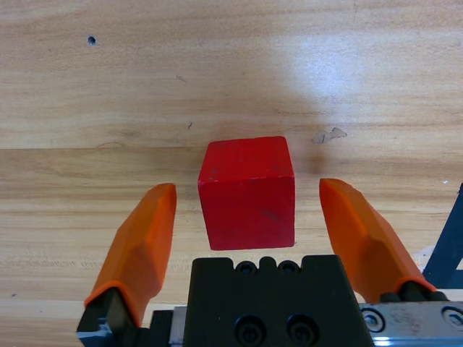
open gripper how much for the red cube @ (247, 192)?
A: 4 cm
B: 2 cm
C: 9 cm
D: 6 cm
A
